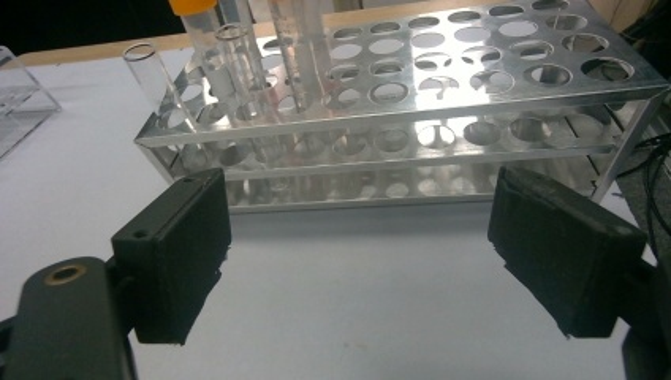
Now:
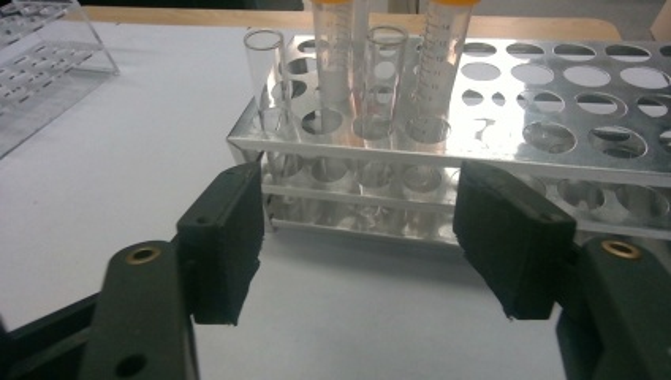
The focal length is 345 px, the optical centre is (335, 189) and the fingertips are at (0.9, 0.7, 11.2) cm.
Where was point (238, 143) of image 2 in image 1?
[147, 142]
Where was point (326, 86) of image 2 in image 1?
[215, 83]
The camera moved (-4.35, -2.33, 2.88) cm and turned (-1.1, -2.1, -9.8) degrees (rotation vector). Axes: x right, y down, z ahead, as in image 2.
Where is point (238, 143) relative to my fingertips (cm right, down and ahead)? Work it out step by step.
In image 1: (147, 142)
Lens distortion: small
Without the rotation = (147, 142) rotated by (1.1, 2.1, 9.8) degrees = (173, 106)
Disparity in x = 173 − 238 = -65 px
Pixels from centre = 173 − 335 = -162 px
Depth = (focal length × move right − pixels from centre × move ahead) ÷ disparity = (345 × (-4.35) − (-162) × 2.88) ÷ (-65) = (-1500.75 − (-466.56)) ÷ (-65) = -1034.19 ÷ (-65) = 15.9 cm
Right of the camera = (x − centre x) × depth ÷ focal length = (238 − 335) × 15.9 ÷ 345 = -4.5 cm
Down from the camera = (y − centre y) × depth ÷ focal length = (143 − 189) × 15.9 ÷ 345 = -2.1 cm
From the fingertips = (right, down, depth) − fingertips = (-4.5, -2.1, 15.9) − (0.9, 0.7, 11.2) = (-5.4, -2.8, 4.7) cm
Between the fingers? no
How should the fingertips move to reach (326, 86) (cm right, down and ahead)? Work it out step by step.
In image 1: (215, 83)
Lens distortion: small
Without the rotation = (215, 83) rotated by (1.1, 2.1, 9.8) degrees = (248, 59)
Disparity in x = 248 − 326 = -78 px
Pixels from centre = 248 − 335 = -87 px
Depth = (focal length × move right − pixels from centre × move ahead) ÷ disparity = (345 × (-4.35) − (-87) × 2.88) ÷ (-78) = (-1500.75 − (-250.56)) ÷ (-78) = -1250.19 ÷ (-78) = 16.0 cm
Right of the camera = (x − centre x) × depth ÷ focal length = (326 − 335) × 16.0 ÷ 345 = -0.4 cm
Down from the camera = (y − centre y) × depth ÷ focal length = (86 − 189) × 16.0 ÷ 345 = -4.8 cm
From the fingertips = (right, down, depth) − fingertips = (-0.4, -4.8, 16.0) − (0.9, 0.7, 11.2) = (-1.3, -5.5, 4.8) cm
Between the fingers? no
